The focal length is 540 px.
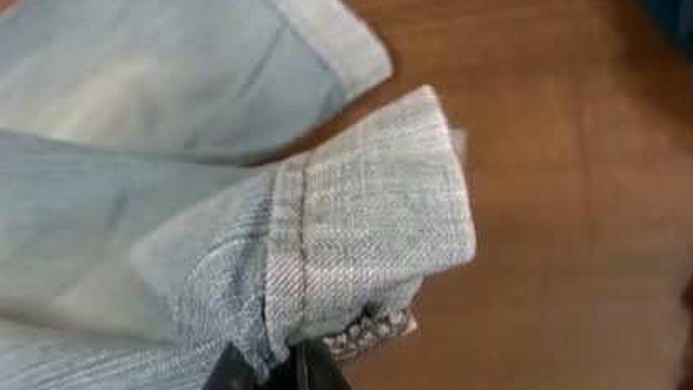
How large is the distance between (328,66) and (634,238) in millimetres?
190

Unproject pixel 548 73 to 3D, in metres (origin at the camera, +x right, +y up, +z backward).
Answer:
(0.112, 0.069, -0.312)

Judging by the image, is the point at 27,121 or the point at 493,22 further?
the point at 27,121

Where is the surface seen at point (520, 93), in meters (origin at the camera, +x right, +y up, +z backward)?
(0.097, 0.058, -0.312)

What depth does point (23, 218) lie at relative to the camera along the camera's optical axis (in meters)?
0.316

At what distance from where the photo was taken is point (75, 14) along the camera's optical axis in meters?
0.362

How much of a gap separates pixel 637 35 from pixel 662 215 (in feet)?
0.331

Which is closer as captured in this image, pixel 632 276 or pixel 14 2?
pixel 632 276

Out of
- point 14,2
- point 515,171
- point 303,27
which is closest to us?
point 515,171

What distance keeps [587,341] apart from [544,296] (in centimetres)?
2.8

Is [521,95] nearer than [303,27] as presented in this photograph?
Yes

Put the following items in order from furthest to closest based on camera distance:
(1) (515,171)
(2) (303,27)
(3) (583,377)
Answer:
(2) (303,27), (1) (515,171), (3) (583,377)

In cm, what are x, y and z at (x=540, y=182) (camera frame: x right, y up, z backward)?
(10.2, 0.7, -30.0)

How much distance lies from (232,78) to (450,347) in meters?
0.205

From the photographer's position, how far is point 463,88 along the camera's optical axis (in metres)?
0.317

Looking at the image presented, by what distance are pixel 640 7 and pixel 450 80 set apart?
0.111 metres

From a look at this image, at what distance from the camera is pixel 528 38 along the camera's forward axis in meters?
0.318

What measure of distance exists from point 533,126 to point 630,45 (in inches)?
2.76

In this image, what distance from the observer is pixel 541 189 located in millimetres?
299

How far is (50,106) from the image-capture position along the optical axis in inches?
13.84

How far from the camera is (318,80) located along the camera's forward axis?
0.329m

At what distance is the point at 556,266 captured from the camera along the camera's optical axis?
0.290 m

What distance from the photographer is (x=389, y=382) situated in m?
0.287
